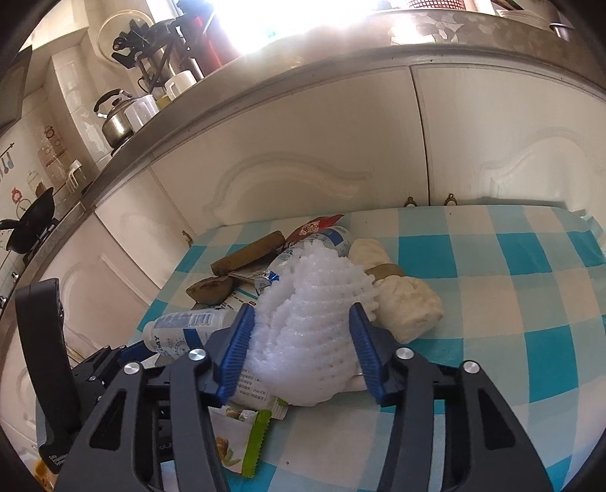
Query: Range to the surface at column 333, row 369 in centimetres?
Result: 10.6 cm
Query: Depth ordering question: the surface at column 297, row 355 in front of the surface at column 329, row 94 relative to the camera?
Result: yes
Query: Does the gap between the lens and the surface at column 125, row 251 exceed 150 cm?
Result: no
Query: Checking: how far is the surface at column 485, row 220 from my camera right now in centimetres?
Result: 19.8 cm
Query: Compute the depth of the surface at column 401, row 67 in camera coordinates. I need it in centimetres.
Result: 15.4 cm
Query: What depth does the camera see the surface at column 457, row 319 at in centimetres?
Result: 14.4 cm
